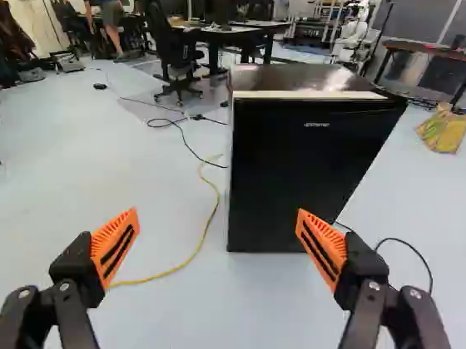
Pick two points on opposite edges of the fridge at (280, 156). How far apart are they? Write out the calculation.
Actual span ≈ 45.8 cm
Edges: (229, 156), (374, 158)
Span in the image = sqrt((374 - 229)^2 + (158 - 156)^2) = 145 px
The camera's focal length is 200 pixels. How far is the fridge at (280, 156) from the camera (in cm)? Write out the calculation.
Depth = focal length * actual span / span in the image = 200 * 45.8 / 145 = 63.2 cm
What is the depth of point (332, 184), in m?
0.700
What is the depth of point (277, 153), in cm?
61.7
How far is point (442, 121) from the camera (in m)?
1.738
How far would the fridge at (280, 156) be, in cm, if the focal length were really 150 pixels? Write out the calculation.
Depth = focal length * actual span / span in the image = 150 * 45.8 / 145 = 47.4 cm
